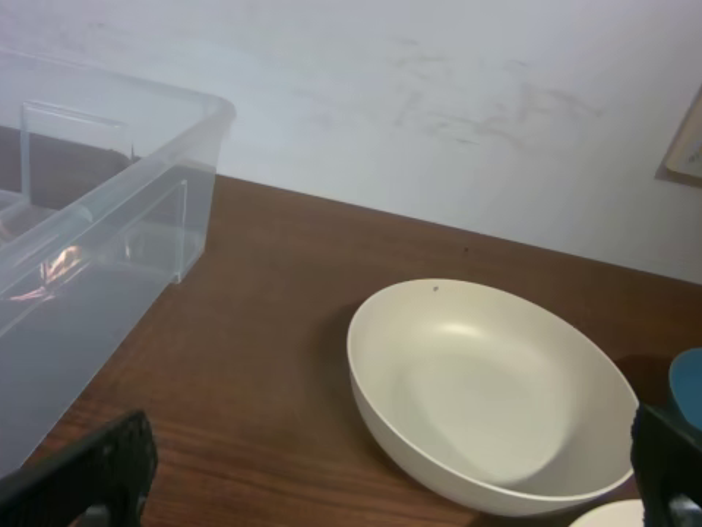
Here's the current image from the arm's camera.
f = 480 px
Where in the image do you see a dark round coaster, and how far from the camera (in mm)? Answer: I don't see any dark round coaster in this image.
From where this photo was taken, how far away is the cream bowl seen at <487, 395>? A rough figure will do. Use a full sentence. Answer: The estimated depth of the cream bowl seen at <487, 395> from the camera is 358 mm.
